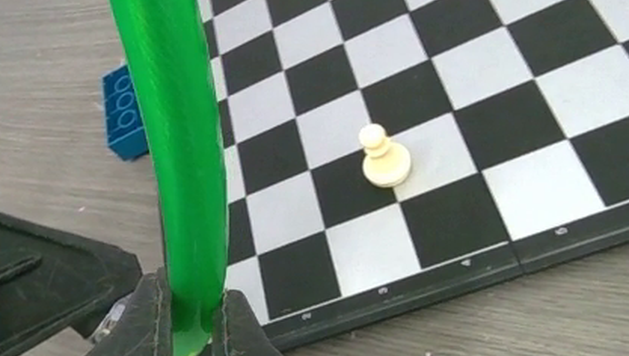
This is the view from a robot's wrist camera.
Depth difference? the surface at 309,227 vs. the surface at 220,326. [cm] Tell me briefly.
The surface at 309,227 sits 19.4 cm further back.

depth from camera for the surface at 560,352
[cm] Tell me briefly.
It's roughly 26.6 cm from the lens.

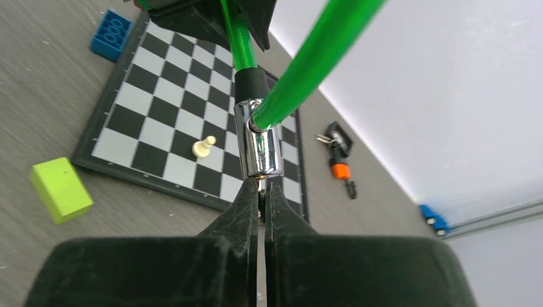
Depth difference? the surface at 418,103 vs. the surface at 111,128. [cm] Tell me briefly.
The surface at 418,103 sits 39.6 cm further back.

depth from camera for the surface at 208,231
[cm] Tell me briefly.
It's roughly 8.6 cm from the lens.

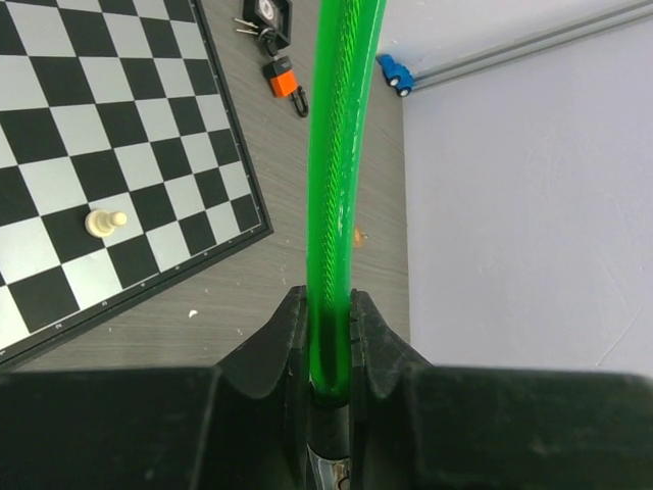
Depth difference? the surface at 214,214 vs. the surface at 62,136. [cm] Tell me briefly.
The surface at 214,214 sits 11.5 cm further back.

depth from camera for the surface at 406,145
[cm] Tell me briefly.
It's roughly 94.7 cm from the lens.

